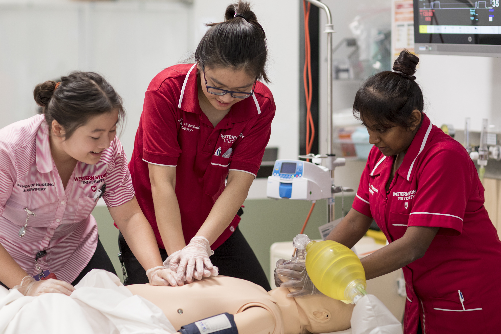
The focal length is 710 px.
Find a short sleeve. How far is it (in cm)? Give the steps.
Location: (443, 193)
Endpoints: (438, 234), (452, 149)
Size in pixels = √((452 - 438)² + (234 - 149)²) = 86 px
True size ≈ 21.2 cm
Depth = focal length × true size / size in pixels = 710 × 21.2 / 86 = 175.0 cm
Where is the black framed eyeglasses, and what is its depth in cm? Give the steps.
Location: (224, 91)
Endpoints: (205, 84), (251, 94)
Size in pixels = √((251 - 205)² + (94 - 84)²) = 47 px
True size ≈ 12.6 cm
Depth = focal length × true size / size in pixels = 710 × 12.6 / 47 = 190.3 cm
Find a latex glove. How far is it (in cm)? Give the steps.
Location: (43, 287)
Endpoints: (12, 288), (74, 287)
Size in pixels = √((74 - 12)² + (288 - 287)²) = 62 px
True size ≈ 15.8 cm
Depth = focal length × true size / size in pixels = 710 × 15.8 / 62 = 180.9 cm
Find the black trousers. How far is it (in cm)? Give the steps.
Location: (222, 258)
Endpoints: (124, 261), (258, 261)
Size in pixels = 258 - 124 = 134 px
True size ≈ 41.4 cm
Depth = focal length × true size / size in pixels = 710 × 41.4 / 134 = 219.4 cm
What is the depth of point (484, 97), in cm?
263.6
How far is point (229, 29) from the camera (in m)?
1.823
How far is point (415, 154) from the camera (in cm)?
183.9
